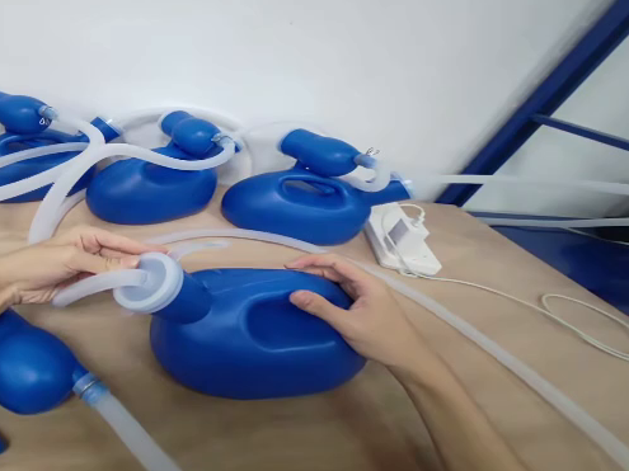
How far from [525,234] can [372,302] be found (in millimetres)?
886

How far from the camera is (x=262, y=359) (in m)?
0.360

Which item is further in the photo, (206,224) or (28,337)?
(206,224)

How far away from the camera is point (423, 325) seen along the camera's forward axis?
58.8cm

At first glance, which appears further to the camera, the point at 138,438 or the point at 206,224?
the point at 206,224

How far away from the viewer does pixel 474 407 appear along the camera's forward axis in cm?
38.9

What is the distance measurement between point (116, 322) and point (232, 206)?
1.011 ft

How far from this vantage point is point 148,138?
1.967ft

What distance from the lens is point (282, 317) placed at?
0.361m

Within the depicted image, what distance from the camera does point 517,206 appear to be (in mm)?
1182

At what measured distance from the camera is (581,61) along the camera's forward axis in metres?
0.799

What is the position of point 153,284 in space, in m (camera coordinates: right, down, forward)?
(-0.114, 0.052, 0.289)

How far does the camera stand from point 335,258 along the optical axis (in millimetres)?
401

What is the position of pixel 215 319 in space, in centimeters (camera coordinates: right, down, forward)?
(-7.9, 9.2, 34.1)

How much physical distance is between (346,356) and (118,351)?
0.668 ft

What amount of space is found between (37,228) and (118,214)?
0.244 meters

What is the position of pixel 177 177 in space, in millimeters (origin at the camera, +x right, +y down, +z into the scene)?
(-180, -102, 532)

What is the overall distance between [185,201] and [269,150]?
0.235 metres

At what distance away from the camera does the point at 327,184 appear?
61.9 cm

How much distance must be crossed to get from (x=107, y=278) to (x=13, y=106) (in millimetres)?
361
